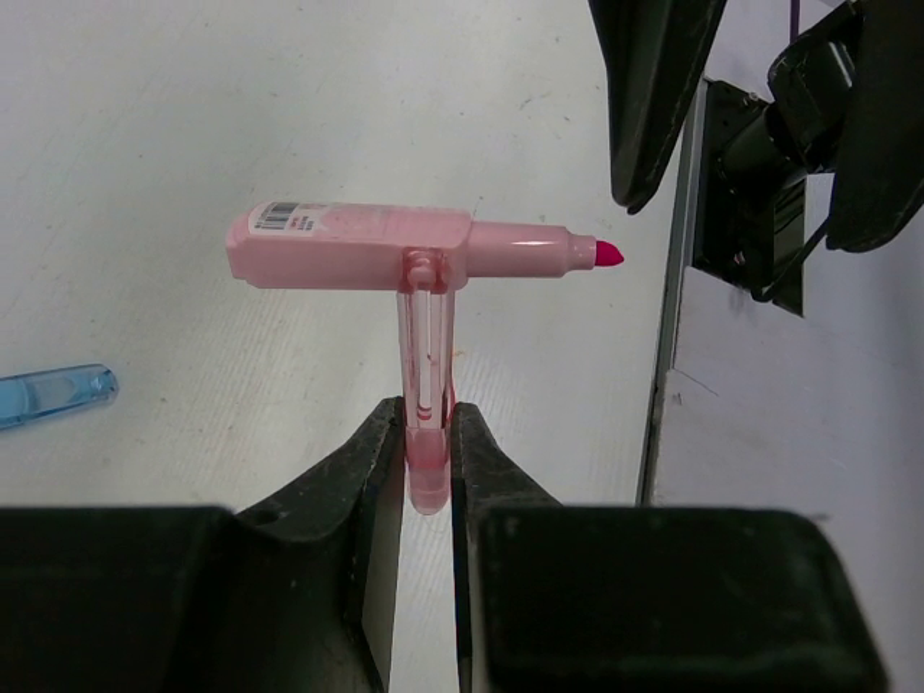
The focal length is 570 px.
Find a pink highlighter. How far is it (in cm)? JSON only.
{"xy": [419, 253], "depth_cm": 11.0}
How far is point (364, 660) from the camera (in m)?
0.079
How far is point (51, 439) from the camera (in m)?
0.287
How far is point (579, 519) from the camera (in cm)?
3.5
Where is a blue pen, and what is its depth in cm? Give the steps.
Pixel: (33, 396)
Edge pixels: (51, 370), (60, 412)
Size in the image = sqrt((60 - 51)**2 + (412 - 370)**2) = 43 px
True size ~ 2.3 cm
Depth = focal length * true size / size in the image = 570 * 2.3 / 43 = 30.5 cm
